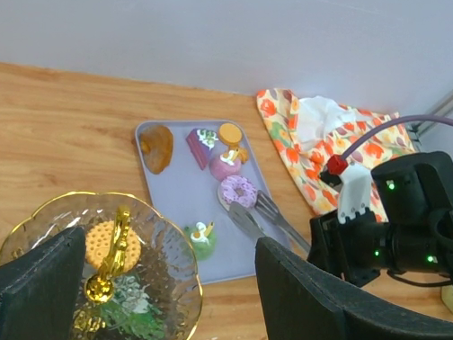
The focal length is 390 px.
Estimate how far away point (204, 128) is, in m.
0.700
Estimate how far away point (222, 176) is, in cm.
68.6
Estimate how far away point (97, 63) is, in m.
0.716
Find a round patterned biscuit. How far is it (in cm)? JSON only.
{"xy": [99, 235], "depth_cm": 32.6}
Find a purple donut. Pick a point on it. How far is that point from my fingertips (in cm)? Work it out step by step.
Where the fingertips would meet: pixel (169, 242), depth ~ 14.9 cm
Purple donut: pixel (236, 190), depth ~ 67.1 cm
Forward = object depth - fingertip depth = 67.1 - 14.9 = 52.2 cm
Right of the fingertips ~ 11.4 cm
Down from the fingertips ~ -2.5 cm
Distance = sqrt(forward**2 + right**2 + down**2) = sqrt(52.2**2 + 11.4**2 + (-2.5)**2) = 53.5 cm
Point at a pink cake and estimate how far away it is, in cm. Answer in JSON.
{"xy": [202, 138], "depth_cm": 68.5}
